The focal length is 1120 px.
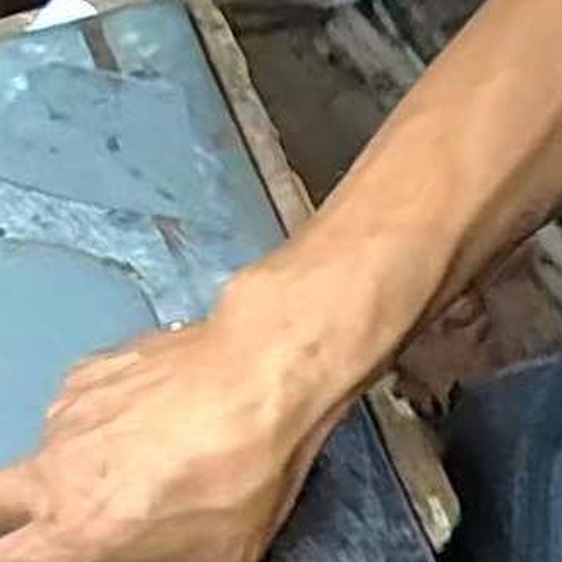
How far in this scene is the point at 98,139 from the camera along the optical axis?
1.690 ft

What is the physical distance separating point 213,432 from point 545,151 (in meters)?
0.140

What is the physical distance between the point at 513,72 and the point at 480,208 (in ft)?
0.154

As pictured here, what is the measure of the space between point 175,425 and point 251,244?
0.524 ft

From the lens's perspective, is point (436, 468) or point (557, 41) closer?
point (557, 41)

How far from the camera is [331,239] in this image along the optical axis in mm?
366

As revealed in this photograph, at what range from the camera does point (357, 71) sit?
193.2cm

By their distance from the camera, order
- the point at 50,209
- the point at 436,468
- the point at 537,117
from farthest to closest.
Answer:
the point at 50,209 > the point at 436,468 > the point at 537,117

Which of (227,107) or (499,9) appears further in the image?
(227,107)

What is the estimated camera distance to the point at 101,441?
13.88 inches

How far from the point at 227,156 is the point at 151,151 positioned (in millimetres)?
35

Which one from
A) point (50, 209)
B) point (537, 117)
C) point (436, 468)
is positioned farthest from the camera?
point (50, 209)

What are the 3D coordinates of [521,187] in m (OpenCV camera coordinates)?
(0.077, -0.030, 0.371)

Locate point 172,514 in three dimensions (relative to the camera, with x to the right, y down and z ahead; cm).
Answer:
(-3.4, 7.3, 34.6)

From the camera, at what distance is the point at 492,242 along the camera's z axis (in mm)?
374

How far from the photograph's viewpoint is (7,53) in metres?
0.540

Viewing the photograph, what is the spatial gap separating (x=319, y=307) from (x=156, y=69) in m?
0.235

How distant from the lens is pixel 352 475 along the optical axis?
43.6cm

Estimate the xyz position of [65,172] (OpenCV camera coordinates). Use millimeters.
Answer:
(-98, -49, 507)

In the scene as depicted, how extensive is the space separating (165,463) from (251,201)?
187 mm

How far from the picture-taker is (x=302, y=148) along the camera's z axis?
1.970 metres

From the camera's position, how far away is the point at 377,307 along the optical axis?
1.154 ft

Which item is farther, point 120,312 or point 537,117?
point 120,312
